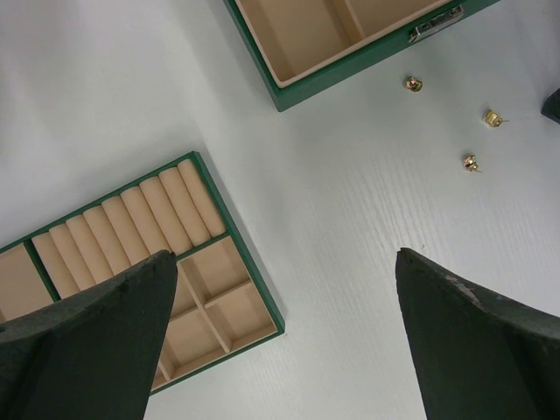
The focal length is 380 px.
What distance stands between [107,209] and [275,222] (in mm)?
129

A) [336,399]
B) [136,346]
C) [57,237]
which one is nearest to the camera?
[136,346]

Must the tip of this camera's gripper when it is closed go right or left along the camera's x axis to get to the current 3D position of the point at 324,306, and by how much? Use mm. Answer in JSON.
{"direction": "right", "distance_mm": 35}

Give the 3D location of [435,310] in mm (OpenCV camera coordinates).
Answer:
(44, 28, 106)

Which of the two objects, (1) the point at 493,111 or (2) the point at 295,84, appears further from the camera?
(1) the point at 493,111

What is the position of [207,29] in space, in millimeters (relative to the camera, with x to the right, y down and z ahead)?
(-57, -142, 298)

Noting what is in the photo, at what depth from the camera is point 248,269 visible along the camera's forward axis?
0.947 ft

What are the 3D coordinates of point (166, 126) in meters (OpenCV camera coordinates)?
(-0.090, -0.067, 0.304)

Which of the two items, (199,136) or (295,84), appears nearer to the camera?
(295,84)

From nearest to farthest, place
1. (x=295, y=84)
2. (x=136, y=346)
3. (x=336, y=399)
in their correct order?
(x=136, y=346), (x=295, y=84), (x=336, y=399)

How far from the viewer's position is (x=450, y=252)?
30.3cm

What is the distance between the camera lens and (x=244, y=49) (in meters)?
0.298

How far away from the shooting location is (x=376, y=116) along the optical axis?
0.975 feet

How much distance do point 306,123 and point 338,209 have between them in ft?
0.239

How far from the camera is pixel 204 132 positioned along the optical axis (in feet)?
0.995

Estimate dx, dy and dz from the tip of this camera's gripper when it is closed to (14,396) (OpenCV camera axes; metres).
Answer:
(-0.045, 0.011, -0.087)

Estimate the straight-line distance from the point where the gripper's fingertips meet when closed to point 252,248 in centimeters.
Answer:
16.2

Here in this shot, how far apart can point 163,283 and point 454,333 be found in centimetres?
9.3

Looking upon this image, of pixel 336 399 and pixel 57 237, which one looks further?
pixel 336 399

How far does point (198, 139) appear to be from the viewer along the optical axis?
0.997ft

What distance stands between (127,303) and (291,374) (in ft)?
0.805

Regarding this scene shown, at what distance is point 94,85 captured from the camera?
0.997 feet

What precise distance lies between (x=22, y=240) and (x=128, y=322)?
24.6 cm

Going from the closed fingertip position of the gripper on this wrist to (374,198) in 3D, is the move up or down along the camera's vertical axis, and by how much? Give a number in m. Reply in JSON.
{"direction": "up", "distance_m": 0.029}

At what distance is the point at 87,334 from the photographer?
8.4 cm

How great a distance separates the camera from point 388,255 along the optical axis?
305 millimetres

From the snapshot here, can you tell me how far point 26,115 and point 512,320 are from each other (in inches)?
14.01
